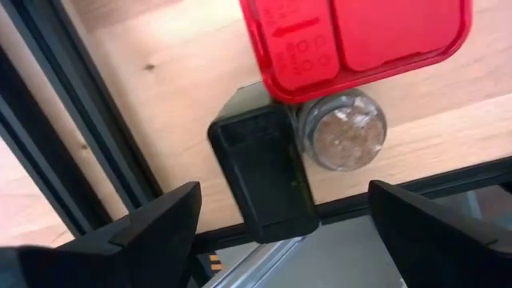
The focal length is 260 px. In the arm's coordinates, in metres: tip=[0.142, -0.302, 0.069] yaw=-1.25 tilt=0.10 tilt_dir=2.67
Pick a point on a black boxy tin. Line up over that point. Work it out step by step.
Black boxy tin: pixel (262, 172)
Where the gripper would land: (282, 191)
Error right in the image ≈ -0.009 m
Error up in the image ≈ 0.009 m
Image right, in the arm's axes = (cos(yaw), sin(yaw)) = (cos(-1.25), sin(-1.25)) = (0.315, -0.949)
Image up, in the arm's axes = (-sin(yaw), cos(yaw)) = (0.949, 0.315)
Move = error right * image right + error up * image up = -0.009 * (0.315, -0.949) + 0.009 * (0.949, 0.315) = (0.006, 0.011) m
New position = tip + move = (0.142, -0.302) + (0.006, 0.011) = (0.148, -0.291) m
Length of the move = sqrt(0.006^2 + 0.011^2) = 0.013 m
Lined up before the move (within 0.02 m)? 0.013 < 0.02, so yes
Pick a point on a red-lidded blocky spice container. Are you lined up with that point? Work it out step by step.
Red-lidded blocky spice container: pixel (356, 40)
Where the gripper would land: (282, 191)
Error right in the image ≈ 0.022 m
Error up in the image ≈ 0.059 m
Image right, in the arm's axes = (cos(yaw), sin(yaw)) = (cos(-1.25), sin(-1.25)) = (0.315, -0.949)
Image up, in the arm's axes = (-sin(yaw), cos(yaw)) = (0.949, 0.315)
Move = error right * image right + error up * image up = 0.022 * (0.315, -0.949) + 0.059 * (0.949, 0.315) = (0.063, -0.002) m
New position = tip + move = (0.142, -0.302) + (0.063, -0.002) = (0.205, -0.304) m
Length of the move = sqrt(0.063^2 + (-0.002)^2) = 0.063 m
Lined up (within 0.02 m)? 0.063 >= 0.02, so no
